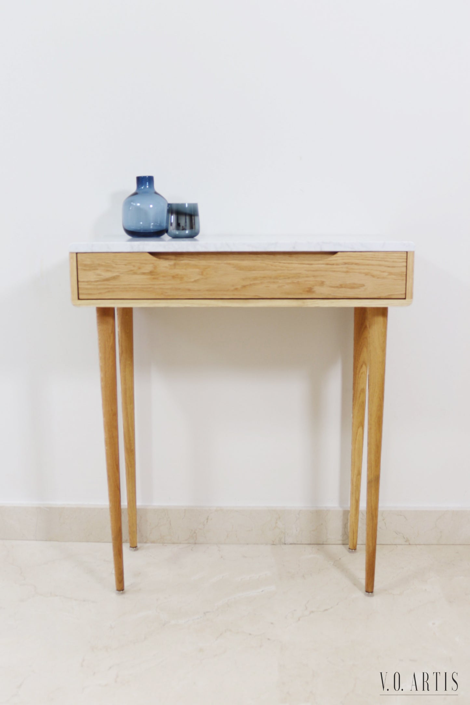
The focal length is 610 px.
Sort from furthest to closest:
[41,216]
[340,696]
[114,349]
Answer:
[41,216] > [114,349] > [340,696]

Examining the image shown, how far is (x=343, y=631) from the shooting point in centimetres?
129

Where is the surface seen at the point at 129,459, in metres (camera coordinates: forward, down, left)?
(1.60, 0.28, 0.28)

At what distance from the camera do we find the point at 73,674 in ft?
3.82

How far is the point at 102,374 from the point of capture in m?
1.32

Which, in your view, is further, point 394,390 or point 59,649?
point 394,390

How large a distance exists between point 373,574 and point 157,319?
83 centimetres

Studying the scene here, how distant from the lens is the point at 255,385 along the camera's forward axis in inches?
64.4

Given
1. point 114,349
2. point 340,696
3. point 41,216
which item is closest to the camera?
point 340,696

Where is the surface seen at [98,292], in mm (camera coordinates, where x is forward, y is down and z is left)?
(1239, -122, 278)

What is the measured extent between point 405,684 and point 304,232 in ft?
3.40

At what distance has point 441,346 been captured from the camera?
1.61 m

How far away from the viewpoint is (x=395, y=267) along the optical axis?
4.00 feet

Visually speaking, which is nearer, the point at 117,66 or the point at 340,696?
the point at 340,696

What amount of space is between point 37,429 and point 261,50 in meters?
1.15

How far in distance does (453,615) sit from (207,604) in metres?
0.55

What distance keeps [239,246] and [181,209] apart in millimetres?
203

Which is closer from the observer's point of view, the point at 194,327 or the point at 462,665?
the point at 462,665

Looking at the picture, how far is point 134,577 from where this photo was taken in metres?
1.50

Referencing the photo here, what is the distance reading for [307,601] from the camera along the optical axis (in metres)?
1.39

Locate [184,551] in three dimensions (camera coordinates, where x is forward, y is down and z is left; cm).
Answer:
(163, 54, 14)

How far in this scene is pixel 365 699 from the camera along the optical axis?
43.2 inches

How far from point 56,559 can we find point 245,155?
3.80ft
